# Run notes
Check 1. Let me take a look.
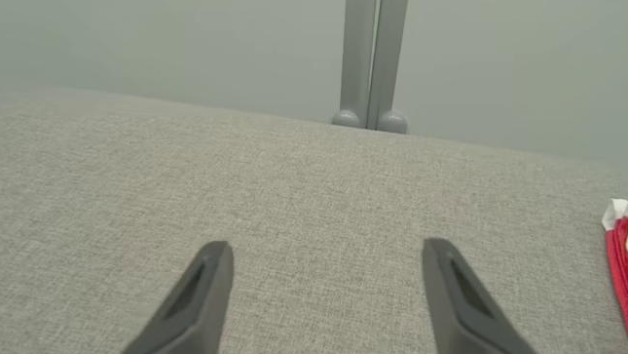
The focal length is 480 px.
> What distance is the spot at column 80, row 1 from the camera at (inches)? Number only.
23.0
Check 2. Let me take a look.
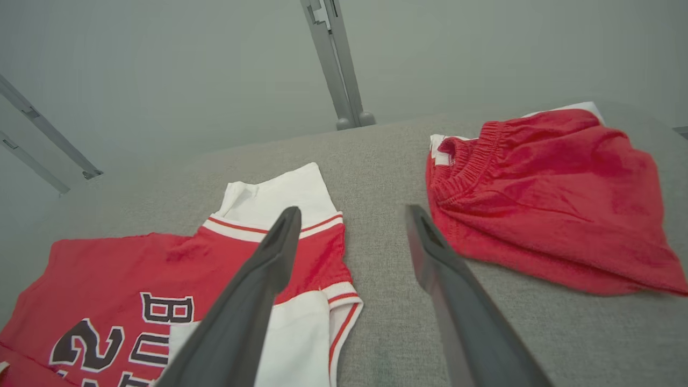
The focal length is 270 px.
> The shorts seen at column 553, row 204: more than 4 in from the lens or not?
yep
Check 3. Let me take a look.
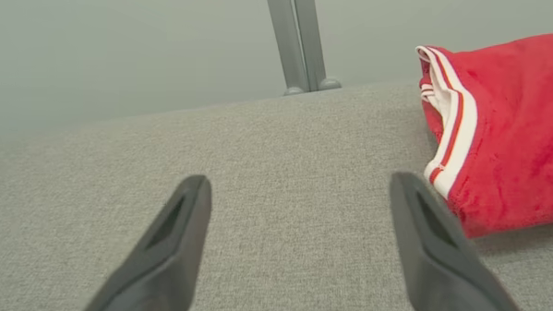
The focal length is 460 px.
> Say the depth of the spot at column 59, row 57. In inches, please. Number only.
27.5
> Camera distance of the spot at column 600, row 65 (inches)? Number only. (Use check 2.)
19.6
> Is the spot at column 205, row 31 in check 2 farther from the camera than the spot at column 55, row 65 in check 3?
nope
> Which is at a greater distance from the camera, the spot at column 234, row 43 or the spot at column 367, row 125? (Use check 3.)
spot at column 234, row 43
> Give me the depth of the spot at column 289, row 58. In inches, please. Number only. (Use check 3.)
26.1
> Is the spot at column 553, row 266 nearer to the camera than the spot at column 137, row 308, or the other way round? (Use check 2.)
spot at column 553, row 266
